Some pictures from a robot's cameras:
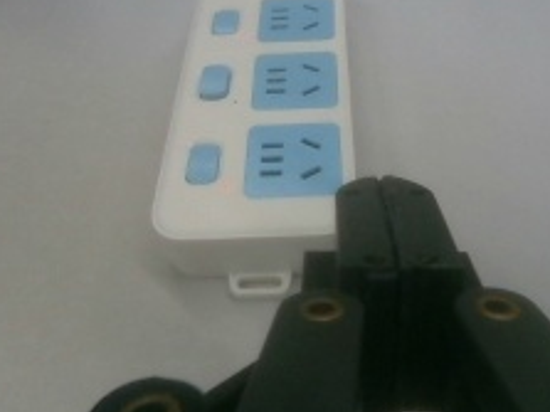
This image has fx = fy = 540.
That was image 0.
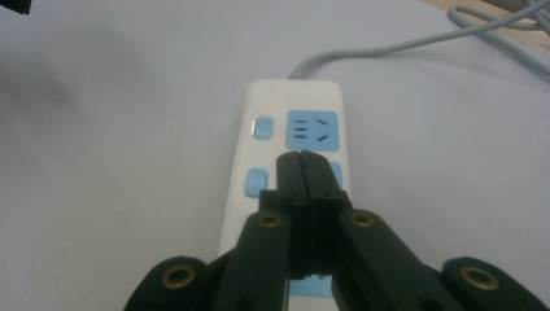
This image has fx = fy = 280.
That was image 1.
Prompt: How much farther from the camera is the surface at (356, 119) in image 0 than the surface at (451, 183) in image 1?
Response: 1.8in.

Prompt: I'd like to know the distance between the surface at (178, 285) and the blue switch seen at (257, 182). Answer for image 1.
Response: 4.4in.

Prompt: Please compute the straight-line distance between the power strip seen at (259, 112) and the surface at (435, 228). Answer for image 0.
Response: 5.1in.

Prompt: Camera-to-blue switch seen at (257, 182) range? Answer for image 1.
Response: 6.5in.

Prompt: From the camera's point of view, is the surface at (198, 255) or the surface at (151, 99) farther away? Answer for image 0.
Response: The surface at (151, 99).

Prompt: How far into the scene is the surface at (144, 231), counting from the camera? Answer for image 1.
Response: 7.2in.

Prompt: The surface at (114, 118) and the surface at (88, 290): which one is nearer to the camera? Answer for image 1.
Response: The surface at (88, 290).

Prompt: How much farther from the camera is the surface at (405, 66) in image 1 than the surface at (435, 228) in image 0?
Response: 6.9in.

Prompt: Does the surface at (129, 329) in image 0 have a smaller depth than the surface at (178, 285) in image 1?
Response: No.

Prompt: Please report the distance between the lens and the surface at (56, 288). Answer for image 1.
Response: 6.4in.

